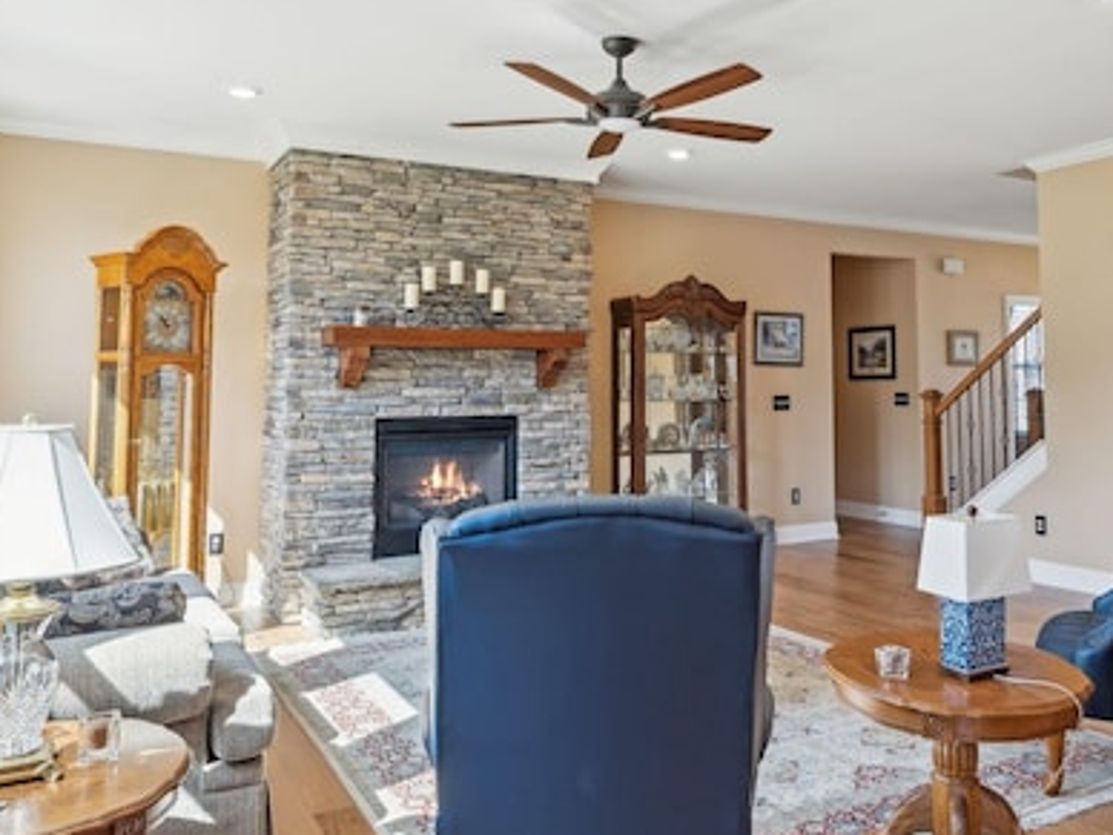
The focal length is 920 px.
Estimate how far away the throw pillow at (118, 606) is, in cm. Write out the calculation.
Edge pixels: (51, 620), (186, 601)
True span: about 36.7 cm
Span in pixels = sqrt((186 - 51)^2 + (620 - 601)^2) = 136 px
Depth = focal length * true span / span in pixels = 920 * 36.7 / 136 = 248.3 cm
